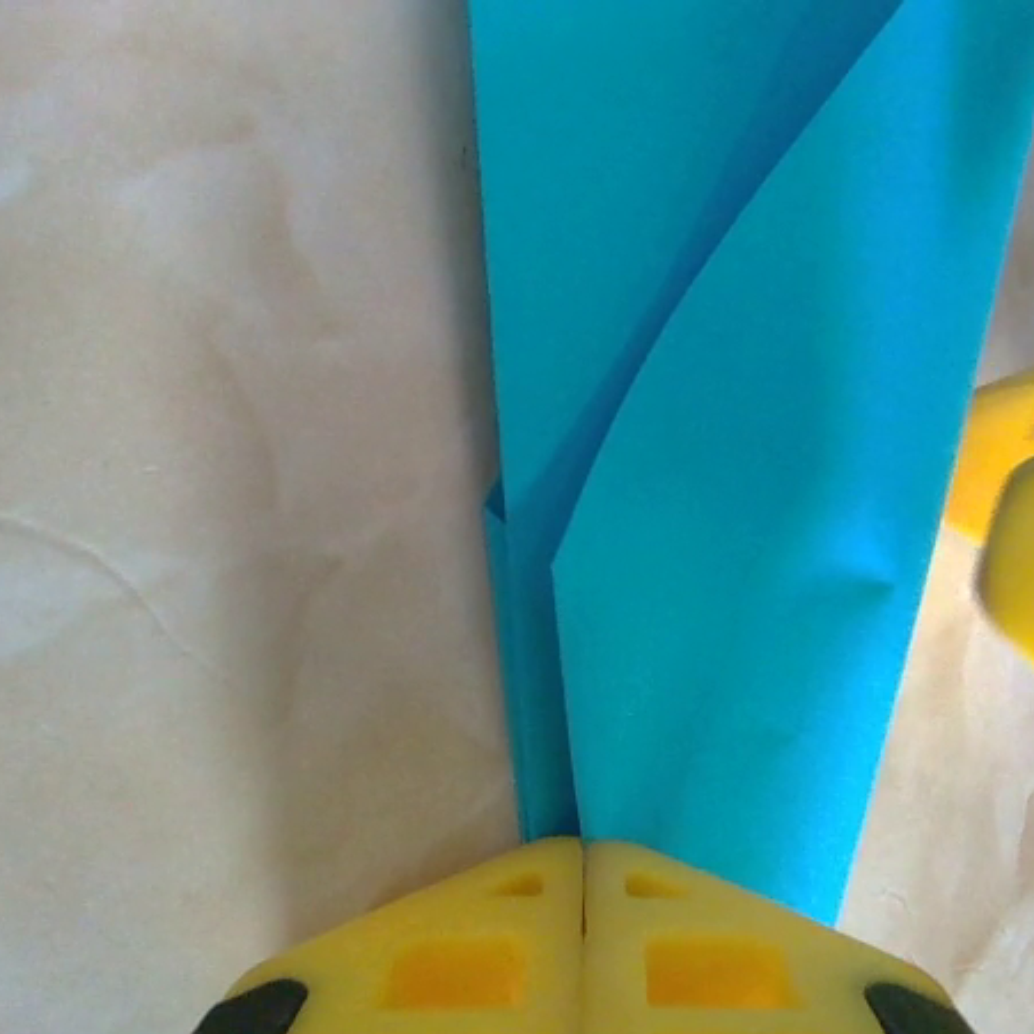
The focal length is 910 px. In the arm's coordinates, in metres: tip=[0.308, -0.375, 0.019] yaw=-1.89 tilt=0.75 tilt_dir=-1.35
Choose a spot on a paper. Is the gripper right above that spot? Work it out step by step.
Paper: pixel (764, 436)
Going straight down, the gripper lands at: (567, 877)
Error right in the picture ≈ 0.020 m
Error up in the picture ≈ 0.047 m
Picture right, in the arm's axes = (cos(yaw), sin(yaw)) = (cos(-1.89), sin(-1.89)) = (-0.314, -0.949)
Picture up, in the arm's axes = (-sin(yaw), cos(yaw)) = (0.949, -0.314)
Move = error right * picture right + error up * picture up = 0.020 * (-0.314, -0.949) + 0.047 * (0.949, -0.314) = (0.038, -0.034) m
Target = tip + move = (0.308, -0.375) + (0.038, -0.034) = (0.346, -0.409) m
Distance to move = sqrt(0.038^2 + (-0.034)^2) = 0.051 m
Lined up (within 0.02 m)? 0.051 >= 0.02, so no
